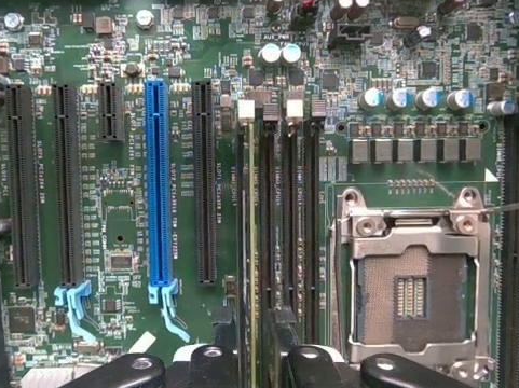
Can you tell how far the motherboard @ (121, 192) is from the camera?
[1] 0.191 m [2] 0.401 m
1
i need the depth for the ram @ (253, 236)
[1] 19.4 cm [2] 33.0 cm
1
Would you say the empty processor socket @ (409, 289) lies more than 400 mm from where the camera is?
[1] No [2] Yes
1
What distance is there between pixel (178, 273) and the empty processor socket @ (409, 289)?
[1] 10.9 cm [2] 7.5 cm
1
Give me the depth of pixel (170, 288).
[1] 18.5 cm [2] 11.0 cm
1
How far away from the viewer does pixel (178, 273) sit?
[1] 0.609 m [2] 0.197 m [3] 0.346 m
2
